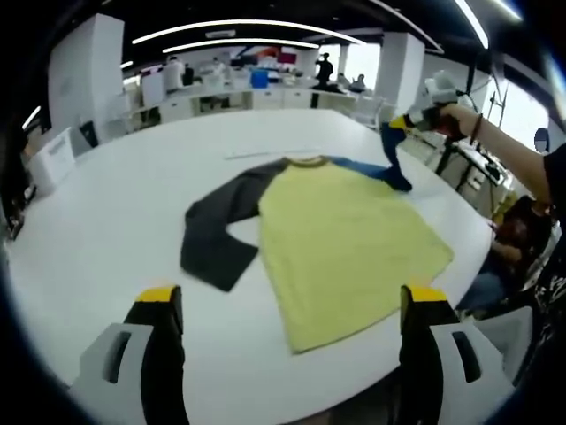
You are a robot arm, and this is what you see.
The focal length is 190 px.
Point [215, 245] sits 0.27 m from the camera.
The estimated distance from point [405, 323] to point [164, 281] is 0.29 m.
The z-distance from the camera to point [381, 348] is 0.17 m.
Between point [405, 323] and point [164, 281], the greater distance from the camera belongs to point [164, 281].
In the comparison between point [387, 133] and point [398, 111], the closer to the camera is point [387, 133].
